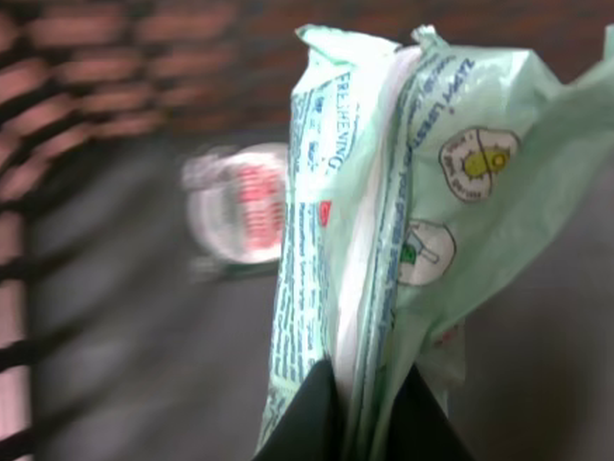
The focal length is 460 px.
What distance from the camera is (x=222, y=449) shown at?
0.23 m

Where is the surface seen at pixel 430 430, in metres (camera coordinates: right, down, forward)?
(0.018, 0.030, 0.066)

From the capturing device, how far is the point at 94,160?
0.24m

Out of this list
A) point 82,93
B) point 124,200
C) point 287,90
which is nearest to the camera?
point 82,93

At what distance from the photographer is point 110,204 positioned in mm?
238

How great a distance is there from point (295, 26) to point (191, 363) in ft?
0.53

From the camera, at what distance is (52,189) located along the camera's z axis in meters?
0.23

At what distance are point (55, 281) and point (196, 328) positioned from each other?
0.07 metres

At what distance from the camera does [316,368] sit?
0.274 ft

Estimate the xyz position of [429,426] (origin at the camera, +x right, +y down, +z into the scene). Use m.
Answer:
(0.018, 0.030, 0.067)

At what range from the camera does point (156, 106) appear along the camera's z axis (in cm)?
21.2

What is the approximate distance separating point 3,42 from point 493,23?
0.594 feet

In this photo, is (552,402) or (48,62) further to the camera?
(552,402)

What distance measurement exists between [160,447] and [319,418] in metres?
0.18

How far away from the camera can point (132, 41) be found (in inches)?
6.66

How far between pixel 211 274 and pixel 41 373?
8.3cm

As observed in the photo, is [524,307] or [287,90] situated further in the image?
[524,307]

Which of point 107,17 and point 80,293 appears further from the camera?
point 80,293

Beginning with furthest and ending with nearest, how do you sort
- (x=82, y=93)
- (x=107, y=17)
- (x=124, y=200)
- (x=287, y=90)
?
(x=124, y=200), (x=287, y=90), (x=82, y=93), (x=107, y=17)

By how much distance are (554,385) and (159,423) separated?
0.21 metres

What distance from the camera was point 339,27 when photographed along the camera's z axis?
17.6 centimetres

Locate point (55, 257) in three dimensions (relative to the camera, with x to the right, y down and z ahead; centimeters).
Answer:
(-11.8, 1.3, 22.8)

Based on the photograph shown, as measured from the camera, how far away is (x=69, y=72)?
18.1 cm
